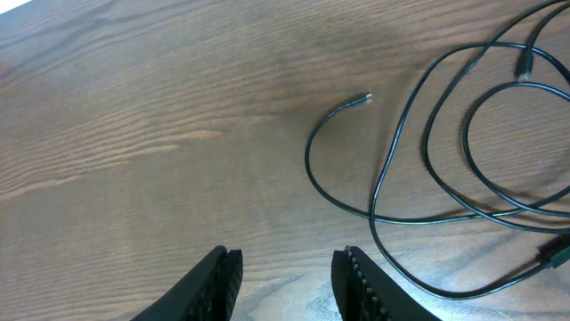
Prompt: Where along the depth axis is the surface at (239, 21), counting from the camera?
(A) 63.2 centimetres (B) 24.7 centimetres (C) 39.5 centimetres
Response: (C)

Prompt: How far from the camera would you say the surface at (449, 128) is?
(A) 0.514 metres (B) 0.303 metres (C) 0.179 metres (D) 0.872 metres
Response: (B)

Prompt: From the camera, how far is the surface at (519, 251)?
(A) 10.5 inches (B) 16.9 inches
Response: (A)

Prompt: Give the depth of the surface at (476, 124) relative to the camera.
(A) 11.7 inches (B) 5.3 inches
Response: (A)

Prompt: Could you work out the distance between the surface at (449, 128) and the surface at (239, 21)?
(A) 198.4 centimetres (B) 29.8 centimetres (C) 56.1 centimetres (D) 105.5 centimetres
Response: (B)

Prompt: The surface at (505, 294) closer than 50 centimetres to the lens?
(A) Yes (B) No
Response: (A)

